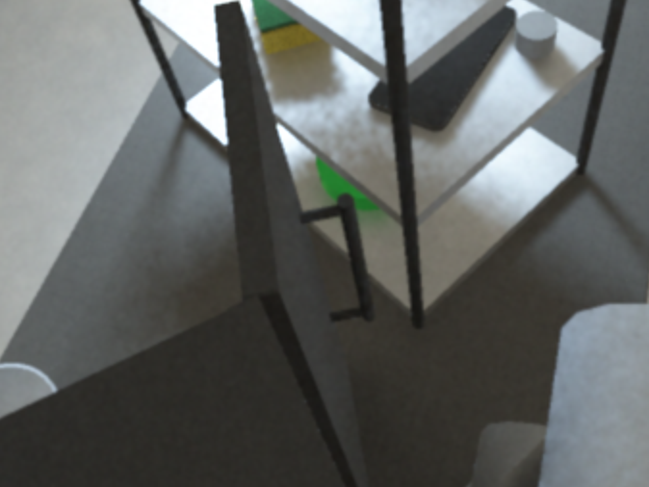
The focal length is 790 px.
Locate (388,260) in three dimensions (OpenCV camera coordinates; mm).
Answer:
(64, 17, 799)

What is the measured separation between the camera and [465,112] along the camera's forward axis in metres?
0.663

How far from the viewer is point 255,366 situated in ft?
0.901

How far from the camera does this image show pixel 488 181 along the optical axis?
830 mm

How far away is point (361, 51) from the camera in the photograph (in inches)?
19.00

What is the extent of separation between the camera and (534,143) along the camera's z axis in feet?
2.776

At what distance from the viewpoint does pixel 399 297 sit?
2.552 ft

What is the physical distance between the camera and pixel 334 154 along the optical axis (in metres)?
0.659

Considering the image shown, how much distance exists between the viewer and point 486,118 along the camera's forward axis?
0.657 m

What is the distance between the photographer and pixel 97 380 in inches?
11.05
